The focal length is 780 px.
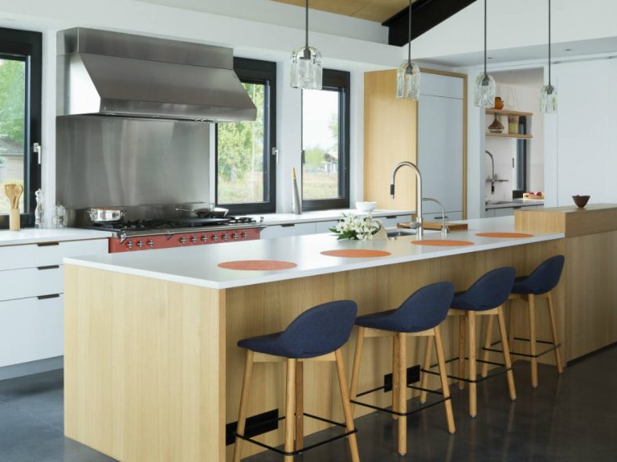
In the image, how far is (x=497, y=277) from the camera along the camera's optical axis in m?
4.37

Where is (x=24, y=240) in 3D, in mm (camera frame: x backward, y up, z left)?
(-4887, -59, 1799)

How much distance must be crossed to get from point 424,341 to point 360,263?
1.32m

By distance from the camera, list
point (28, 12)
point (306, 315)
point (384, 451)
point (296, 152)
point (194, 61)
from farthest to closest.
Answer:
point (296, 152) → point (194, 61) → point (28, 12) → point (384, 451) → point (306, 315)

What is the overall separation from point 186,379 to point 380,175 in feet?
18.0

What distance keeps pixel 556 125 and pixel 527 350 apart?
3228mm

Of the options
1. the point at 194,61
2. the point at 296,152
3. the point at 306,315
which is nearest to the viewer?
the point at 306,315

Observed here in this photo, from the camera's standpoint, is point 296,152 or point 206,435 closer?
point 206,435

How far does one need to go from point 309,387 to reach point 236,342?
0.63 meters

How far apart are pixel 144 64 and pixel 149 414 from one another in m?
3.23

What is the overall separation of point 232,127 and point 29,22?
92.7 inches

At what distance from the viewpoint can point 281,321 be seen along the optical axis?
376 cm

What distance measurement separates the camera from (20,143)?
5.73m

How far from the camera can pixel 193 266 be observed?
3.49m

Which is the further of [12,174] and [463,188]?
[463,188]

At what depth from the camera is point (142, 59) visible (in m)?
5.94

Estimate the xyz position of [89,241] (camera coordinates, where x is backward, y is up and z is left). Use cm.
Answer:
(-532, -7, 150)

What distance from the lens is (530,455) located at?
3744 mm

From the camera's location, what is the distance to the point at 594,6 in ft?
22.3

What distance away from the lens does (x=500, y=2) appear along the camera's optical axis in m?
7.37

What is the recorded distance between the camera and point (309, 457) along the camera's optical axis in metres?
3.67

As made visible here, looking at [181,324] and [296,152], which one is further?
[296,152]

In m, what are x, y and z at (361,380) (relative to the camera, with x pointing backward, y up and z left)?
(-4.33, -0.83, -0.29)
